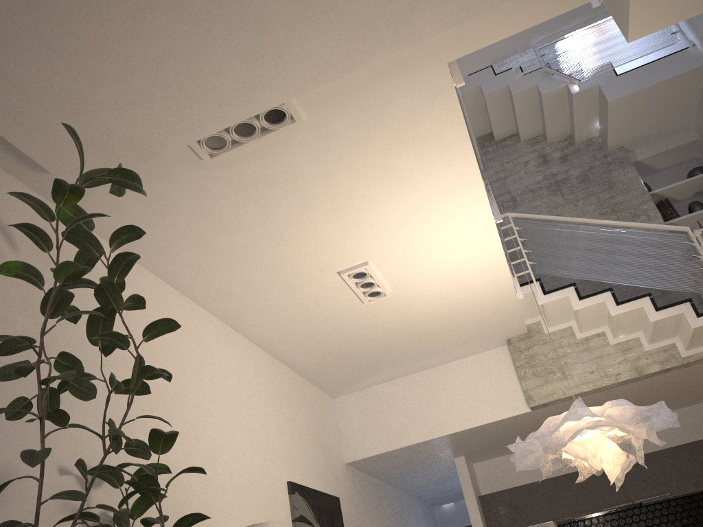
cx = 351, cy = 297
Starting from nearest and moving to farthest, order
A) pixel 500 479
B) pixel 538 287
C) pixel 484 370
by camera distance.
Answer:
pixel 538 287 → pixel 484 370 → pixel 500 479

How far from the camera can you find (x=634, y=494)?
7357mm

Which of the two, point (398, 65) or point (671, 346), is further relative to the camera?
point (671, 346)

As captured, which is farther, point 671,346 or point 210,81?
point 671,346

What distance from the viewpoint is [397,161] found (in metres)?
3.97

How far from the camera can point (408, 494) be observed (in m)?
9.56

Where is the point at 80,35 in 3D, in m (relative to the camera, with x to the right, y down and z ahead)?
(-1.19, -1.15, 2.68)

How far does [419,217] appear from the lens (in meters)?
4.56

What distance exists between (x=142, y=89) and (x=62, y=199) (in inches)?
35.2

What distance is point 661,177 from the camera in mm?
7712

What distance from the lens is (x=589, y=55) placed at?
693cm

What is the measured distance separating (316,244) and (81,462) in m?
2.53

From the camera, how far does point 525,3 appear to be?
310 cm

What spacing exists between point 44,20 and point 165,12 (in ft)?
1.65

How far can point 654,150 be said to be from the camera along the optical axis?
743 cm

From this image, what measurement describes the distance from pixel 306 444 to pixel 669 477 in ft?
14.6

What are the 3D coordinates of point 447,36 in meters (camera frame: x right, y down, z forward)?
(0.51, -1.37, 3.19)

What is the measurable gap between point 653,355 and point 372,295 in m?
3.14

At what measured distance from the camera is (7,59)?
2713mm

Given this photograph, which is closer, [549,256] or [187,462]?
[187,462]

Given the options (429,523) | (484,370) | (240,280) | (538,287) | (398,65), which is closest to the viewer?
(398,65)

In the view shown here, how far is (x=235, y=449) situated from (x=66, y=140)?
107 inches

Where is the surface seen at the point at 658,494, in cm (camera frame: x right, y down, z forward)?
(367, 236, 727)
